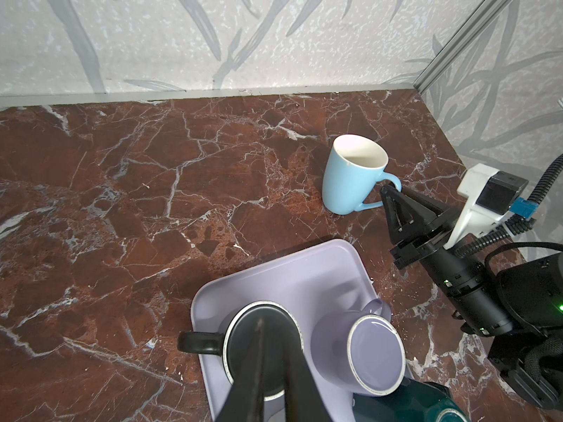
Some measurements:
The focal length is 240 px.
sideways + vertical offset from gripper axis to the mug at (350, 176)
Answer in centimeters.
right by 11.1; down by 2.6
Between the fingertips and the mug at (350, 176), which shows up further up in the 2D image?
the mug at (350, 176)
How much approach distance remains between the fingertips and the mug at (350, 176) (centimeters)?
26.4
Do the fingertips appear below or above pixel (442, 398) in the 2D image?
above
